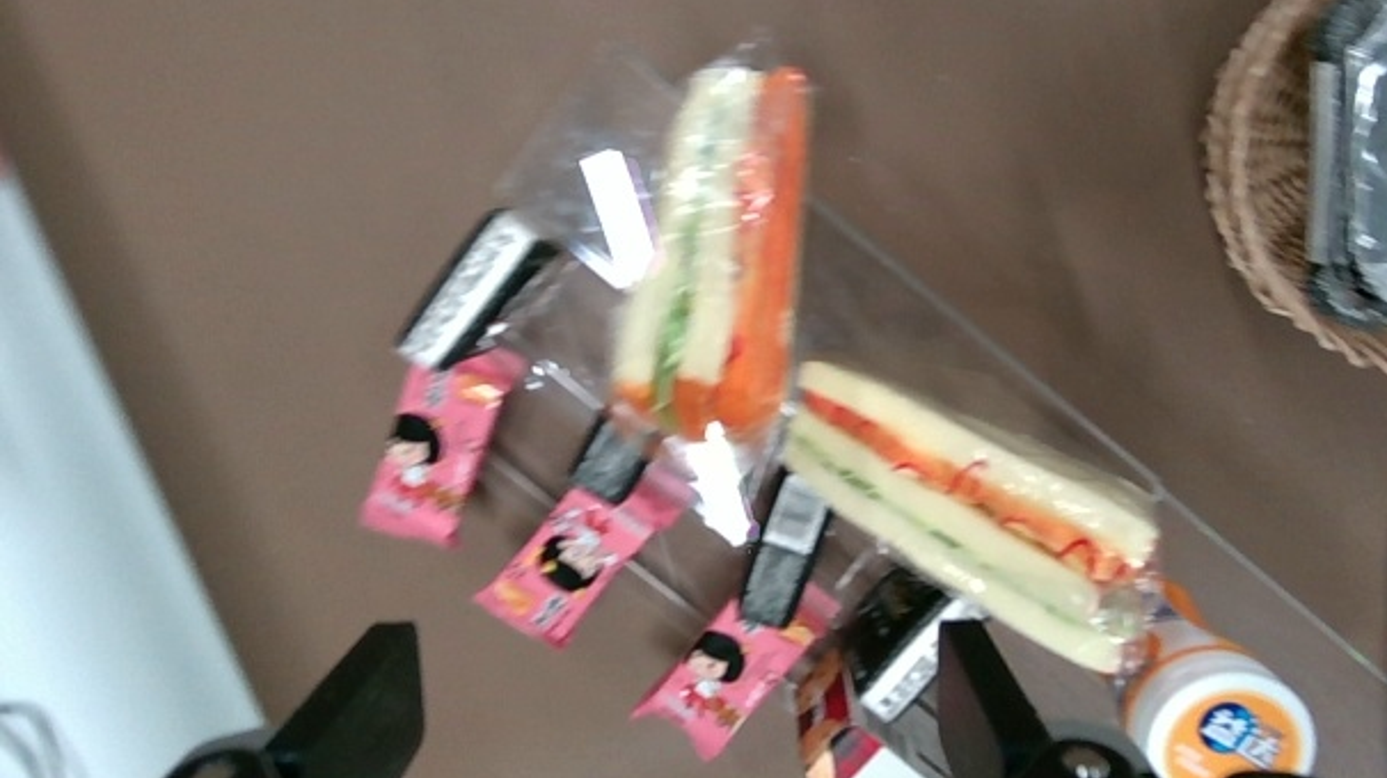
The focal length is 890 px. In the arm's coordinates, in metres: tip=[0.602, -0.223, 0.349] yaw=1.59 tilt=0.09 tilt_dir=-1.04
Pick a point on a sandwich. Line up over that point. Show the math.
Sandwich: pixel (717, 248)
Going straight down, the gripper lands at: (743, 431)
Offset right in the image ~ -0.009 m
Offset up in the image ~ 0.055 m
Image right, in the arm's axes = (cos(yaw), sin(yaw)) = (cos(1.59), sin(1.59)) = (-0.019, 1.000)
Image up, in the arm's axes = (-sin(yaw), cos(yaw)) = (-1.000, -0.019)
Move = offset right * image right + offset up * image up = -0.009 * (-0.019, 1.000) + 0.055 * (-1.000, -0.019) = (-0.055, -0.010) m
Target = tip + move = (0.602, -0.223) + (-0.055, -0.010) = (0.547, -0.233) m
Length of the move = sqrt((-0.055)**2 + (-0.010)**2) = 0.056 m
Lined up already (within 0.02 m)? 0.056 >= 0.02, so no
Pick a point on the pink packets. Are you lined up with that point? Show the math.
Pink packets: pixel (573, 566)
Going straight down, the gripper lands at: (743, 431)
Offset right in the image ~ -0.107 m
Offset up in the image ~ -0.126 m
Image right, in the arm's axes = (cos(yaw), sin(yaw)) = (cos(1.59), sin(1.59)) = (-0.019, 1.000)
Image up, in the arm's axes = (-sin(yaw), cos(yaw)) = (-1.000, -0.019)
Move = offset right * image right + offset up * image up = -0.107 * (-0.019, 1.000) + (-0.126) * (-1.000, -0.019) = (0.128, -0.105) m
Target = tip + move = (0.602, -0.223) + (0.128, -0.105) = (0.730, -0.328) m
Length of the move = sqrt(0.128**2 + (-0.105)**2) = 0.166 m
Lined up (within 0.02 m)? 0.166 >= 0.02, so no
